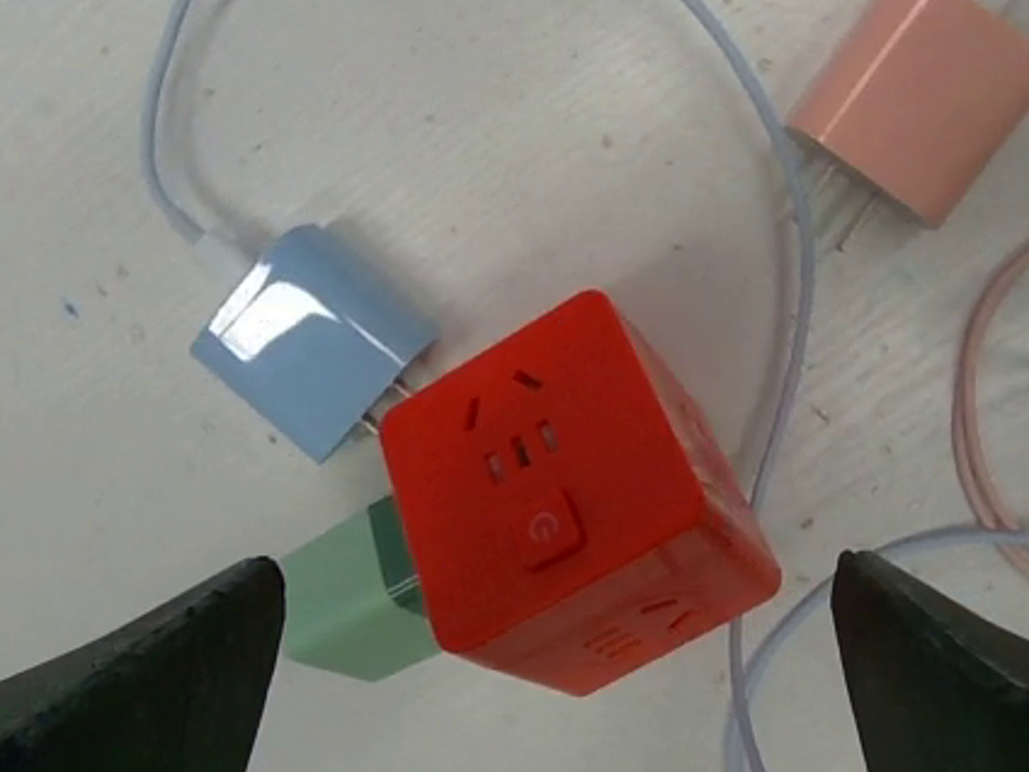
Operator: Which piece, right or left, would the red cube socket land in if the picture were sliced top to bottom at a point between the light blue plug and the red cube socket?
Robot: right
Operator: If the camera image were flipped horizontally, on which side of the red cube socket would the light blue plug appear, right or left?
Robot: right
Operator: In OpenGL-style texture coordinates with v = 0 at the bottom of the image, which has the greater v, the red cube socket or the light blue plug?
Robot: the light blue plug
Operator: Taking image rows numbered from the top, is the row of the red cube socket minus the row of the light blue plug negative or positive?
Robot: positive
